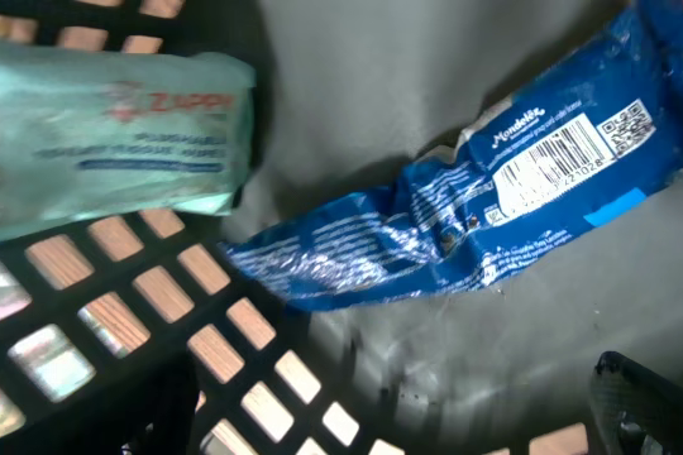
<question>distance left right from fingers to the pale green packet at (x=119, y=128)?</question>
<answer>Compared with the fingertips, the pale green packet at (x=119, y=128) sits off to the side by 9.1 centimeters to the left.</answer>
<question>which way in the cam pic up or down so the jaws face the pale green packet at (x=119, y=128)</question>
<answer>The gripper, to aim squarely at the pale green packet at (x=119, y=128), must move in the image up.</answer>
